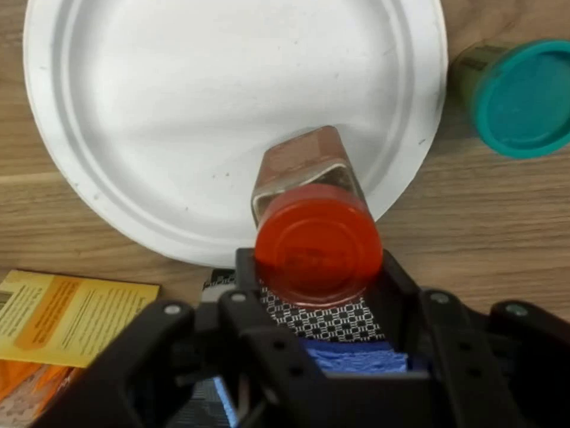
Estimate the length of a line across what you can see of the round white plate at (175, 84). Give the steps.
Physical span ≈ 21.9 cm
Edges: (41, 133), (434, 133)
Apparent span = 434 − 41 = 393 px
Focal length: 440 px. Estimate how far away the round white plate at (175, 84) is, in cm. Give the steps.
Depth = focal length × physical span ÷ apparent span = 440 × 21.9 ÷ 393 = 24.5 cm
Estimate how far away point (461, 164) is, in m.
0.26
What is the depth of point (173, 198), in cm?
28.1
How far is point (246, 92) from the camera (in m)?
0.24
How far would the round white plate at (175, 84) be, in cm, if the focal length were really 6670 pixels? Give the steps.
Depth = focal length × physical span ÷ apparent span = 6670 × 21.9 ÷ 393 = 371.7 cm
